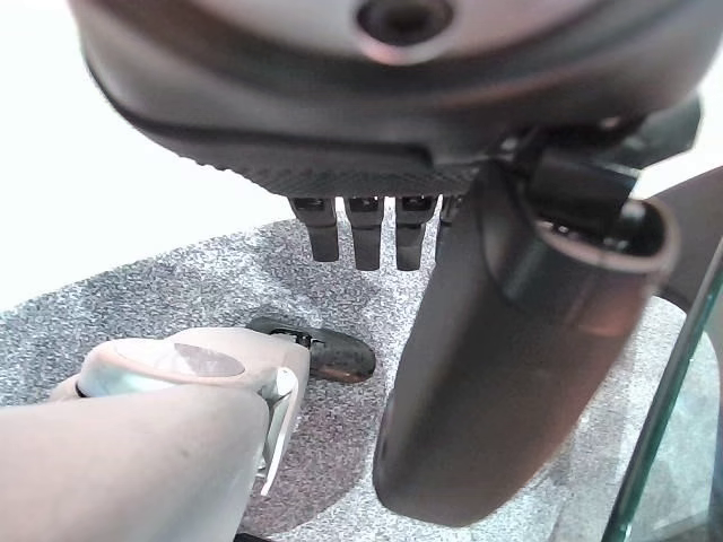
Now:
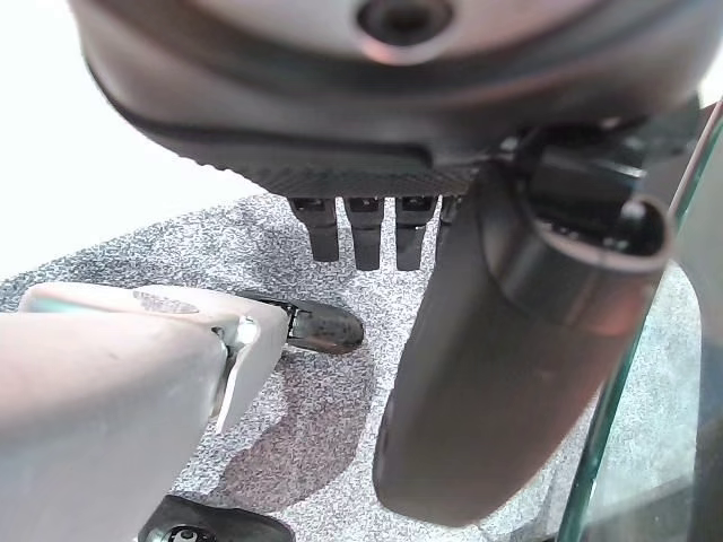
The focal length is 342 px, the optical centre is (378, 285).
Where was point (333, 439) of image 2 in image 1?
[342, 469]
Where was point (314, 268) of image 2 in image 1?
[330, 296]
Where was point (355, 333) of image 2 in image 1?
[367, 363]
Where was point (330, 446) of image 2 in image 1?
[338, 475]
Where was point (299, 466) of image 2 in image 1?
[307, 494]
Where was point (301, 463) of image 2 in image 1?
[308, 491]
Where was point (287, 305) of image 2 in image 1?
[302, 335]
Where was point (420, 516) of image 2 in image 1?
on the gripper
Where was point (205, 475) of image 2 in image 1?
hidden
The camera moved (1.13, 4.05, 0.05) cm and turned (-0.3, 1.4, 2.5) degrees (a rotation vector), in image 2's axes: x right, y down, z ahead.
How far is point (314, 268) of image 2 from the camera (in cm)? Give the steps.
In image 1: (330, 296)
Lens distortion: small
With the camera's turn undone = (330, 296) rotated by (0.3, -1.4, -2.5) degrees = (322, 297)
Disparity in y = 297 - 268 = 29 px
Pixels from centre = 297 - 285 = 12 px
Depth = (focal length * move down - pixels from centre * move ahead) / disparity = (342 * 4.05 - 12 * 0.05) / 29 = (1385.1 - 0.6) / 29 = 1384.5 / 29 = 47.7 cm
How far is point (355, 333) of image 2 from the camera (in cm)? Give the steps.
In image 1: (367, 363)
Lens distortion: small
With the camera's turn undone = (367, 363) rotated by (0.3, -1.4, -2.5) degrees = (362, 362)
Disparity in y = 362 - 333 = 29 px
Pixels from centre = 362 - 285 = 77 px
Depth = (focal length * move down - pixels from centre * move ahead) / disparity = (342 * 4.05 - 77 * 0.05) / 29 = (1385.1 - 3.85) / 29 = 1381.25 / 29 = 47.6 cm
